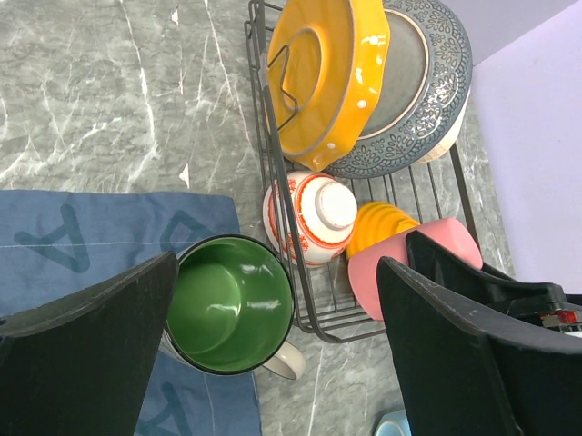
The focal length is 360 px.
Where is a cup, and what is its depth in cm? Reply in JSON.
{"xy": [229, 322], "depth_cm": 35.0}
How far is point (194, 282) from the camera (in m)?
0.345
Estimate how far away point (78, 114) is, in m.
0.338
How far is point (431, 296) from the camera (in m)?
0.098
